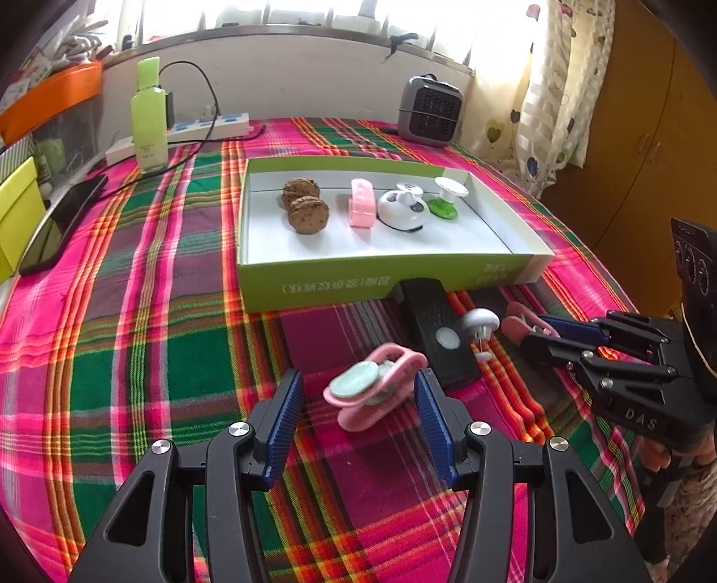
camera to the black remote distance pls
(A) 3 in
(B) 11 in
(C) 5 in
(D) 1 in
(C)
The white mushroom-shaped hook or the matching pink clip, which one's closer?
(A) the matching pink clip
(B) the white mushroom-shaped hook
(B)
